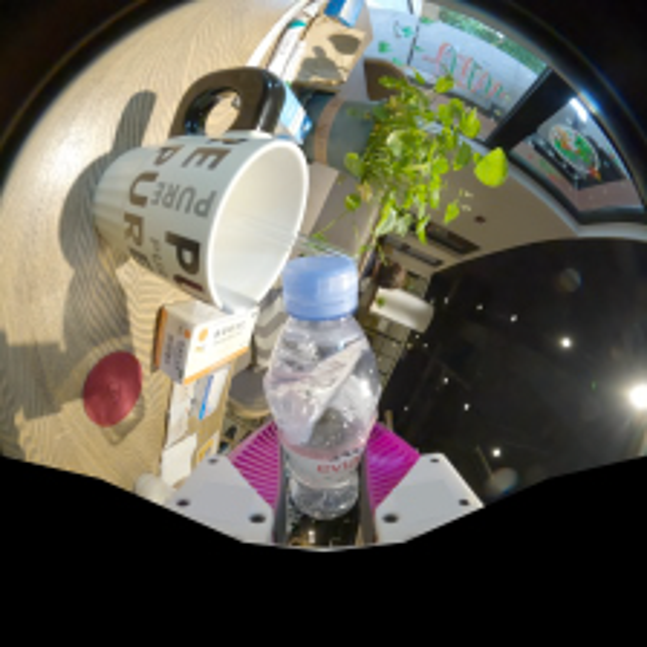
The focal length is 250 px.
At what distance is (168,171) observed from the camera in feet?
0.24

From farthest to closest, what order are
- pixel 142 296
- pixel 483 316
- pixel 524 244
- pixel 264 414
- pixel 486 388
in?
pixel 483 316 > pixel 486 388 > pixel 524 244 > pixel 264 414 > pixel 142 296

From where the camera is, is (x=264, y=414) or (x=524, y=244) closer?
(x=264, y=414)

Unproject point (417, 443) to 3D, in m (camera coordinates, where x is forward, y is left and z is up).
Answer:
(4.398, -1.847, -2.429)

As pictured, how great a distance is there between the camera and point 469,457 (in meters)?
2.69

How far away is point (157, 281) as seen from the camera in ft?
0.67

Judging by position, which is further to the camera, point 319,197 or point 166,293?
point 319,197

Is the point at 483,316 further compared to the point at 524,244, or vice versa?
the point at 483,316

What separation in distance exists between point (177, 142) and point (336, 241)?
125.6cm

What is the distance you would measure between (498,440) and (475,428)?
1.820 feet

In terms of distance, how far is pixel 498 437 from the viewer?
228.1 cm

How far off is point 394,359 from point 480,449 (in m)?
3.83

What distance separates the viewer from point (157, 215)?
0.254 feet

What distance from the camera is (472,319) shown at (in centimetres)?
366.3

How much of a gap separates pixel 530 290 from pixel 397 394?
437.4 cm

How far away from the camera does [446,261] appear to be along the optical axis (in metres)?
4.77

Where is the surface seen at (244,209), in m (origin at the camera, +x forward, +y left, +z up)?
(0.145, 0.052, 0.072)

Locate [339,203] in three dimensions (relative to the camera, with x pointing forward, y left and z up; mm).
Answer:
(1238, -76, 630)

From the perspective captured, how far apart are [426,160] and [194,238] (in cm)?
30.9

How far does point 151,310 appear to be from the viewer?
21.1 centimetres

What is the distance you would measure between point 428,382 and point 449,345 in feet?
3.08

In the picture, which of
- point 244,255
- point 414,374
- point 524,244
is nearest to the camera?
point 244,255

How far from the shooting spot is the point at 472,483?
238.4 centimetres
